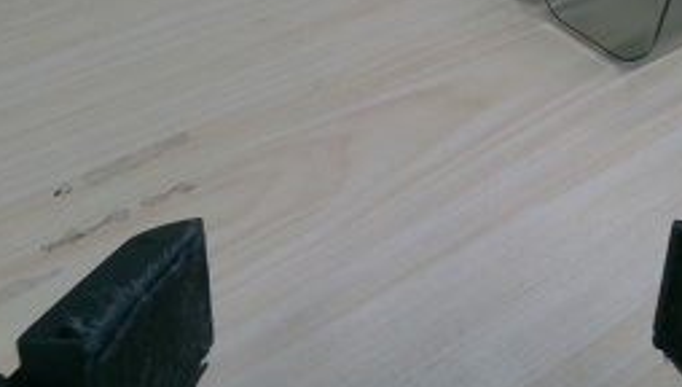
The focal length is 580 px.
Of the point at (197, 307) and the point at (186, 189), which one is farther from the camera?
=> the point at (186, 189)
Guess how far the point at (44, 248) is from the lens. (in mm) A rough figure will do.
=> 200 mm
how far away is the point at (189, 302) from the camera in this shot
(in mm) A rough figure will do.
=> 94 mm
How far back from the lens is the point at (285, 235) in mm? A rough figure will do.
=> 191 mm
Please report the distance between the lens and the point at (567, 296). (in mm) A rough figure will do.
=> 164 mm
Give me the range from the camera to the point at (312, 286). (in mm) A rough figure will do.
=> 177 mm
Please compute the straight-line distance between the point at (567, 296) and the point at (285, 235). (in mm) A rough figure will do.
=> 89 mm
